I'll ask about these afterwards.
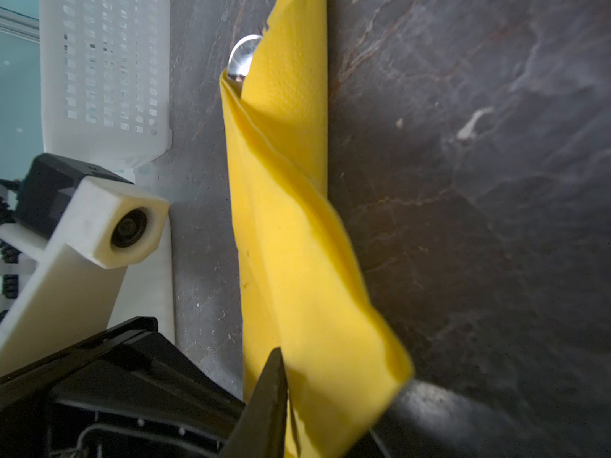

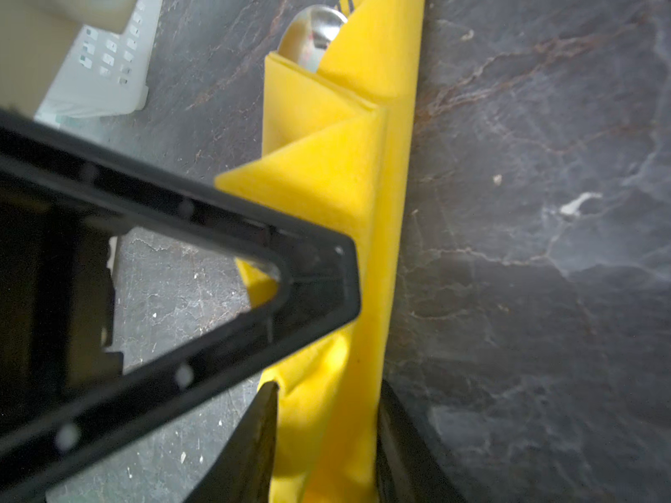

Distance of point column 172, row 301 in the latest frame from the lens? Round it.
Looks like 19 cm.

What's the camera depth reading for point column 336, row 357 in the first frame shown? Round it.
Approximately 7 cm.

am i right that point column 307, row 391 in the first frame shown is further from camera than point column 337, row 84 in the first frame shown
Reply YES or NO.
NO

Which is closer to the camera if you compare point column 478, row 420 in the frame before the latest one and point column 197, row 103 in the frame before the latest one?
That would be point column 478, row 420 in the frame before the latest one.

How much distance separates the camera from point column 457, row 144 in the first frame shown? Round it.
7 cm, roughly.

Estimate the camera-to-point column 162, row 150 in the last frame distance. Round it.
Depth: 22 cm.

